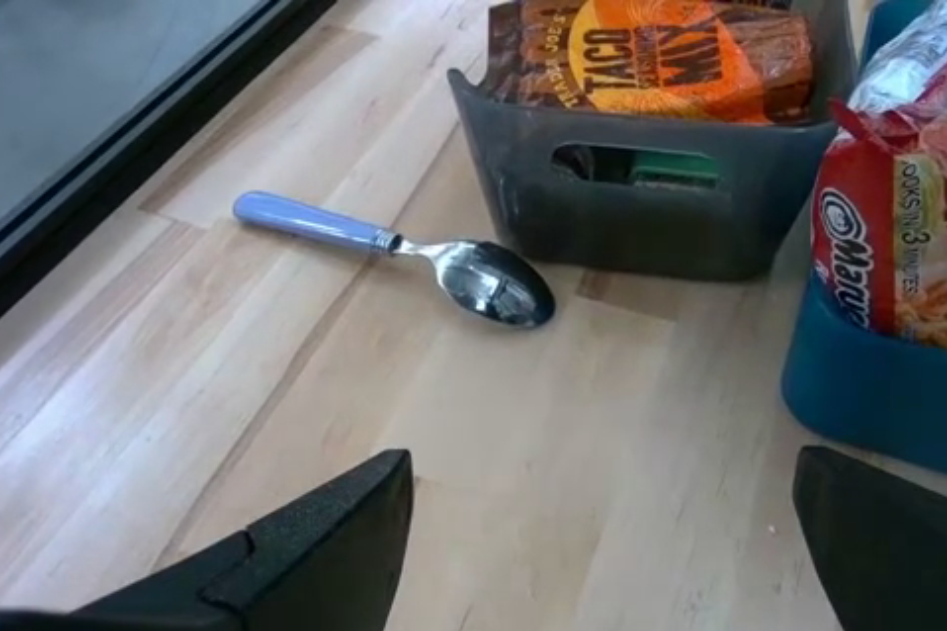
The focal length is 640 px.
The image puts the blue-handled spoon @ <404, 250> at a depth of 0.269 m.
With the gripper as reference, the orange packet @ <671, 48> sits to the right.
To reach the blue-handled spoon @ <404, 250>, the hand has to go left.
In the pointing direction, the distance still to close between the jaws and the orange packet @ <671, 48> is 0.176 m.
